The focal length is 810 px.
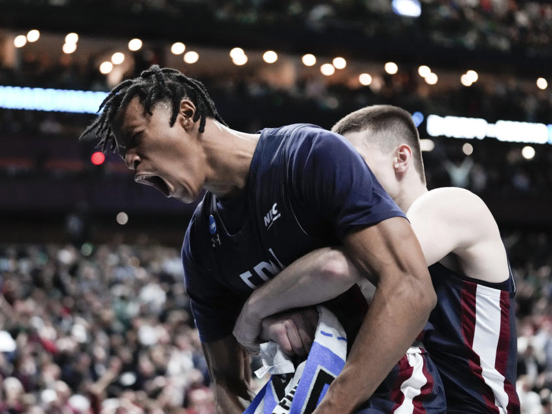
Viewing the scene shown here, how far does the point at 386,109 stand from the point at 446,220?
0.58 metres

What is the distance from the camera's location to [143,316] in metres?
15.1

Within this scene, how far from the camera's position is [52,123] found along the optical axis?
24.0 metres

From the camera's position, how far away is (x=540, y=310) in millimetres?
17512

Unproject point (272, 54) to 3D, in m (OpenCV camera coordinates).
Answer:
(-0.12, -5.49, 29.17)

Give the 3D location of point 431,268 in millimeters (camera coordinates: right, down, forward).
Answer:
(562, 221, 2948)

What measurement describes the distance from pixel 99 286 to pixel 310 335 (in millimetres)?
14147

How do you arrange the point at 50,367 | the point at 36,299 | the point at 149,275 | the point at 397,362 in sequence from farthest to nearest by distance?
the point at 149,275, the point at 36,299, the point at 50,367, the point at 397,362

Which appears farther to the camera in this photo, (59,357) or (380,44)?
(380,44)

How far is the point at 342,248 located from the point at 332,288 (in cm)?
13

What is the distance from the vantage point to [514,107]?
3026 cm

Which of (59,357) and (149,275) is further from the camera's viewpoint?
(149,275)

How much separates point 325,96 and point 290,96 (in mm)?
1322

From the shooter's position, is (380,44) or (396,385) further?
(380,44)

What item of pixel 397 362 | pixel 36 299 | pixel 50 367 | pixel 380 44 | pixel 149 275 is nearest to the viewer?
pixel 397 362

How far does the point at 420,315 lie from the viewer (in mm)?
2357

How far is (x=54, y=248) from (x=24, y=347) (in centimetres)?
715

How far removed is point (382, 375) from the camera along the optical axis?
2.36 m

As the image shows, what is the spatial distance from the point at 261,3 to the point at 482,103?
901cm

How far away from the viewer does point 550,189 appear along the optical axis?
28511mm

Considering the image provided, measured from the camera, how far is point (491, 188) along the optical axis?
2768cm

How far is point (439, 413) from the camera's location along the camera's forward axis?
8.79ft

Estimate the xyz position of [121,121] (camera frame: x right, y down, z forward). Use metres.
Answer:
(-0.50, -0.28, 2.64)
